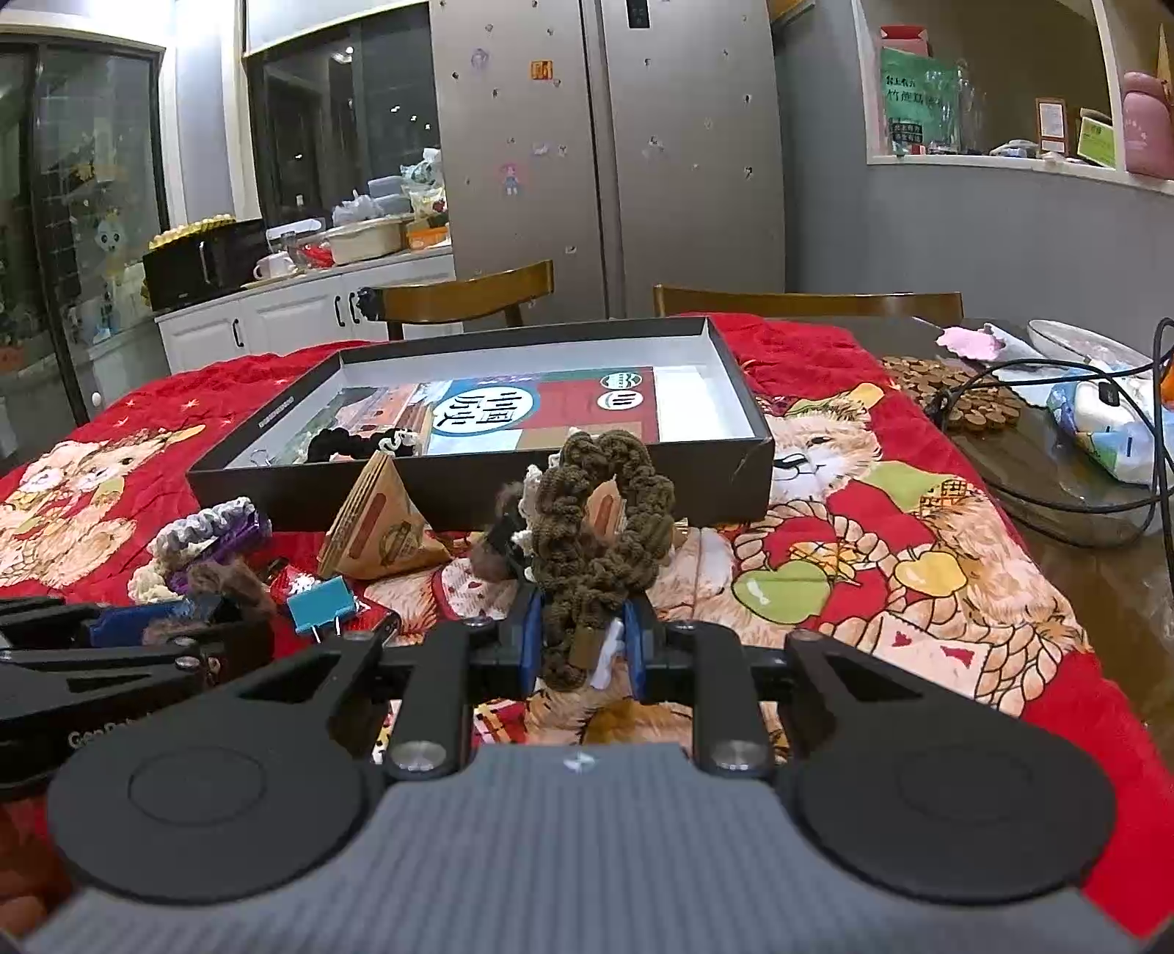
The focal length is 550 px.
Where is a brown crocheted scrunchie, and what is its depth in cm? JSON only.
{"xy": [585, 591], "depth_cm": 13.7}
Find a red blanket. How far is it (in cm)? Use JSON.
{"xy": [886, 511], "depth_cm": 23.1}
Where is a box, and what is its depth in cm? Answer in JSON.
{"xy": [715, 445], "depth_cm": 22.7}
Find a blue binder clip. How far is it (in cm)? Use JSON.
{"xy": [323, 604], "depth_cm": 19.1}
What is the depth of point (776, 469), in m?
0.28
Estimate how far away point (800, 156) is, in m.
1.29
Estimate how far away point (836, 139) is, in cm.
109.2
